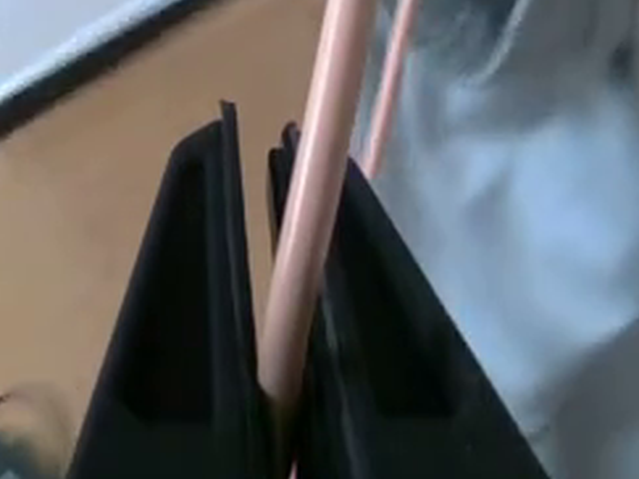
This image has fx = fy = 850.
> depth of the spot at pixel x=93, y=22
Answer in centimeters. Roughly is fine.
~191 centimeters.
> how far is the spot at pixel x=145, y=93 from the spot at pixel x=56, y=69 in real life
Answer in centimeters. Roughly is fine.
~25 centimeters.
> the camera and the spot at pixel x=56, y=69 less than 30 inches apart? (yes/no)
No.
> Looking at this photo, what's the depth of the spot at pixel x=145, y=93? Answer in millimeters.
~1841 millimeters.
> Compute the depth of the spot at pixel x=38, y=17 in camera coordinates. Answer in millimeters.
~1836 millimeters.
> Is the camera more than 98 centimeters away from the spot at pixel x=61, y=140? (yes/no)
Yes.
